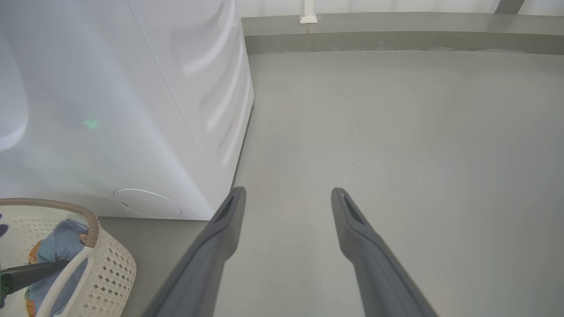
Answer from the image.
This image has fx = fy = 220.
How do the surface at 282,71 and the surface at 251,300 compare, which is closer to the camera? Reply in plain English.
The surface at 251,300 is closer to the camera.

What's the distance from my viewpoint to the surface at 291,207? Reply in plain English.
That's 0.40 m.

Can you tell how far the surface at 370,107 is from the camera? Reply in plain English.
It's roughly 0.57 m from the lens.

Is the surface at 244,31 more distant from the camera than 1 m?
no

